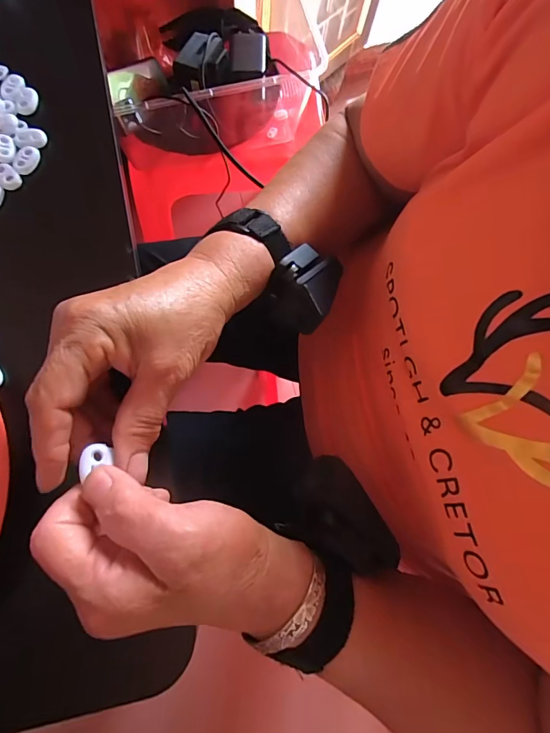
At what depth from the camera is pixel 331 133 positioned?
306mm

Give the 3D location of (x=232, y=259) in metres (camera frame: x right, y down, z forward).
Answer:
(-0.026, -0.065, 0.245)

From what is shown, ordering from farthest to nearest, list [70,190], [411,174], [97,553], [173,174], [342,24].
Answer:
[342,24]
[173,174]
[70,190]
[411,174]
[97,553]

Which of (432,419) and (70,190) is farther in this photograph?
(70,190)

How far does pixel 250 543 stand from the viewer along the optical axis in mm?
203

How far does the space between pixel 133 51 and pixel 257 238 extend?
58.2cm

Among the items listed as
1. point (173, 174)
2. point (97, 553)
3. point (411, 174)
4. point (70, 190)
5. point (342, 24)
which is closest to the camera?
point (97, 553)

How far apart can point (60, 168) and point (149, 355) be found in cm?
36.3

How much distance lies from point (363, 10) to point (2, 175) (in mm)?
1111

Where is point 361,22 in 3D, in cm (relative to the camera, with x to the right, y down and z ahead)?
(21.9, -87.7, 100.8)

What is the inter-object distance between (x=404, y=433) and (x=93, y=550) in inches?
6.47

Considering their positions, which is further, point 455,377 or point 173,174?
point 173,174

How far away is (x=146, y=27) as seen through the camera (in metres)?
0.597

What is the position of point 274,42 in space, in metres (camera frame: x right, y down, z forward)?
(-0.002, -0.513, 0.620)

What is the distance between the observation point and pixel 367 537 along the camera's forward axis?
0.819ft

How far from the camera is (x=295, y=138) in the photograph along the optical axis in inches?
24.54

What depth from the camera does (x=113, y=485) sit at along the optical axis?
0.619ft

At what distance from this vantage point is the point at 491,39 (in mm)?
165

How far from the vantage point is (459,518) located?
8.32 inches

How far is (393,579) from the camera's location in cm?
26.0

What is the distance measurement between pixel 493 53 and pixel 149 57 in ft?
1.941

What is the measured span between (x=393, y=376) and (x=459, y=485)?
65 mm

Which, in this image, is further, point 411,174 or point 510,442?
point 411,174
